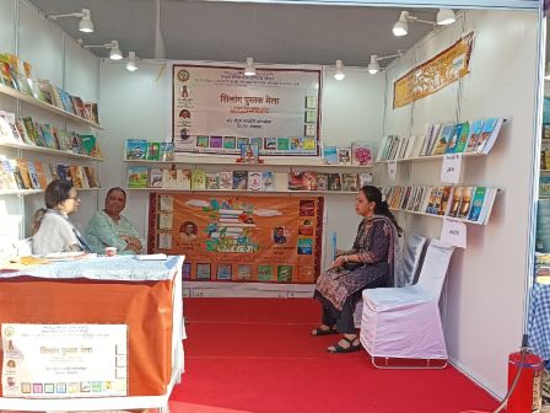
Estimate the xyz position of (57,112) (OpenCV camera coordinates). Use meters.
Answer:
(-1.91, -0.82, 5.21)

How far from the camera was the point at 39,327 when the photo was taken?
122 inches

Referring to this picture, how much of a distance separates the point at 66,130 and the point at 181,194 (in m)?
1.64

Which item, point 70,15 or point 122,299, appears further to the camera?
point 70,15

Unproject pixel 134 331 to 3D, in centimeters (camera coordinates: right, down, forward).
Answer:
(-74, 66, 313)

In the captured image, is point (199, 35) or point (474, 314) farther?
point (199, 35)

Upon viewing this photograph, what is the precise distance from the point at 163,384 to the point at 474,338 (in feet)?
7.77

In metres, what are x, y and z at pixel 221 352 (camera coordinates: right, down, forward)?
(-0.44, 1.19, 4.81)

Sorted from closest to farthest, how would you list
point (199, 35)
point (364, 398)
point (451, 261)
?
point (364, 398)
point (451, 261)
point (199, 35)

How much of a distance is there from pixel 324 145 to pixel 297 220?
0.97m

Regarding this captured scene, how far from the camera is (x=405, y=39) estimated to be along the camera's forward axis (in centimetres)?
597

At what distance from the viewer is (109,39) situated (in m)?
6.37

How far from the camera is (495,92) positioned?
4139 millimetres

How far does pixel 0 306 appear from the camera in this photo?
123 inches

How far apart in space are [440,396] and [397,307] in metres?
0.79

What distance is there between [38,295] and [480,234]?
9.84ft

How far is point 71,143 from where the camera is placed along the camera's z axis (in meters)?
5.67

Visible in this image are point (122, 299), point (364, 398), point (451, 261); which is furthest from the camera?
point (451, 261)

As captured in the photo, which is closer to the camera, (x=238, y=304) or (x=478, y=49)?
(x=478, y=49)

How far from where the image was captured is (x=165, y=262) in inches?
134

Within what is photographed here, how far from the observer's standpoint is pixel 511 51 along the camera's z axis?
12.8 ft

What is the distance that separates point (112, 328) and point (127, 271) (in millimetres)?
310

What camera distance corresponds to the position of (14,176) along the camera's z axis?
4.32 m
